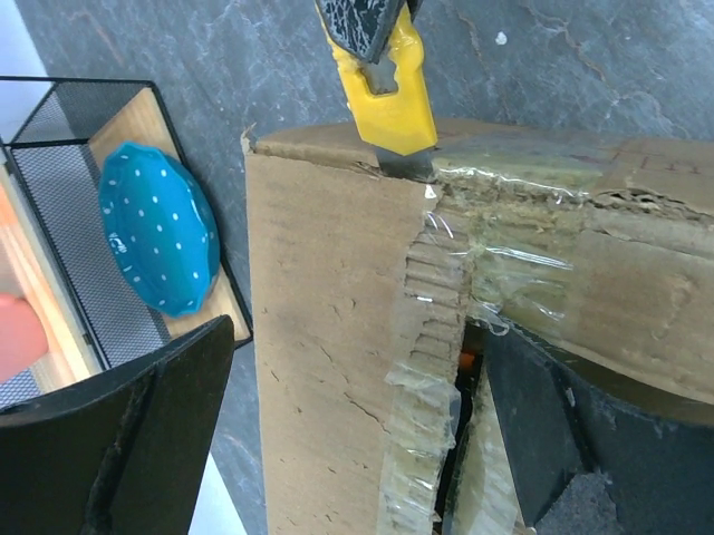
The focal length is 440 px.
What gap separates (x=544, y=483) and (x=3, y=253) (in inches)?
18.41

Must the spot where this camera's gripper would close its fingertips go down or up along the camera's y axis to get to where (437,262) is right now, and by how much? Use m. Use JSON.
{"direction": "up", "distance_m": 0.021}

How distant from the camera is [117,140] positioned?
50.5cm

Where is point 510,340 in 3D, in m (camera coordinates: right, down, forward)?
(0.041, 0.020, 0.123)

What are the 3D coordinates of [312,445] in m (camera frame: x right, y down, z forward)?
(-0.022, 0.077, 0.191)

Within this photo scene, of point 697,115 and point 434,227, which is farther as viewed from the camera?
point 697,115

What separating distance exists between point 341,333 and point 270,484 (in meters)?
0.115

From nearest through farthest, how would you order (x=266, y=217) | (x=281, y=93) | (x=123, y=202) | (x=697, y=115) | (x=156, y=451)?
(x=156, y=451) < (x=266, y=217) < (x=697, y=115) < (x=281, y=93) < (x=123, y=202)

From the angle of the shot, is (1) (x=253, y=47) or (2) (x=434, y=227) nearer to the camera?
(2) (x=434, y=227)

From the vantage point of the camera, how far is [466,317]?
0.132 meters

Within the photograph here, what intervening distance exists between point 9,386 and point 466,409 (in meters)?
0.502

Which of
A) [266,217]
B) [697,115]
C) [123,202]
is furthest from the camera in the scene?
[123,202]

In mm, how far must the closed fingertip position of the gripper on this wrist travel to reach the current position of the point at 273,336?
48

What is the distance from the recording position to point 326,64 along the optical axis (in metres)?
0.342

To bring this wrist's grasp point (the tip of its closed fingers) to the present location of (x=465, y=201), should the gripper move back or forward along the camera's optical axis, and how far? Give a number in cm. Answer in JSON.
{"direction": "back", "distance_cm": 3.0}

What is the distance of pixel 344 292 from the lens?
0.152 meters

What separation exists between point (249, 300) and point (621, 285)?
1.387ft

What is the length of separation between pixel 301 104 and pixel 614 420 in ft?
1.149

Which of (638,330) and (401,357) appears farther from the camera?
(401,357)

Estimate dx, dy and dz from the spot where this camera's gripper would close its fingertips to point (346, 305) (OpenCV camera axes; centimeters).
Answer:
(-0.4, -0.6, 0.4)

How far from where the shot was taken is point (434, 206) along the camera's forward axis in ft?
0.408

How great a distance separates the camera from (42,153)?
0.517 meters

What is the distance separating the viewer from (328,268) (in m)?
0.153

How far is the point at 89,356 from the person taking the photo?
0.366m

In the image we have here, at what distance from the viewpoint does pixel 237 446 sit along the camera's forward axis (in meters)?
0.597

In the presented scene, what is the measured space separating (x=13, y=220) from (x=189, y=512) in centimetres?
35.9

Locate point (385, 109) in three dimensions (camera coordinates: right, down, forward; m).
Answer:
(0.006, -0.044, 0.119)
